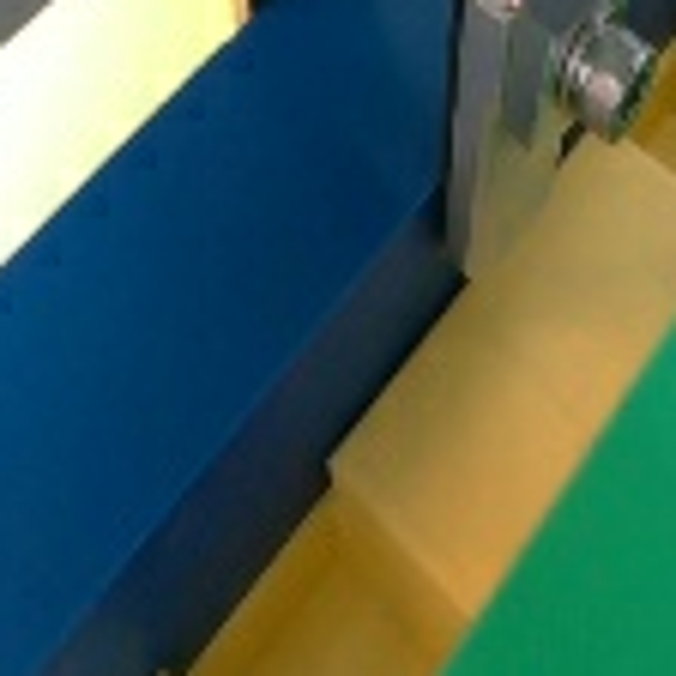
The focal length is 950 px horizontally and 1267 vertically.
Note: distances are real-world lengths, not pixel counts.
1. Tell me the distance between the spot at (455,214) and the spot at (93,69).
Somewhere around 0.081m.
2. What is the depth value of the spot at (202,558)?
Depth: 0.137m.
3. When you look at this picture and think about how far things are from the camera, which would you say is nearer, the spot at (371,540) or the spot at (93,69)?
The nearer one is the spot at (371,540).
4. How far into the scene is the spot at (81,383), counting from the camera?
I'd estimate 0.132m.
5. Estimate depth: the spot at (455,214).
Around 0.143m.
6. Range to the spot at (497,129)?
I'd estimate 0.132m.
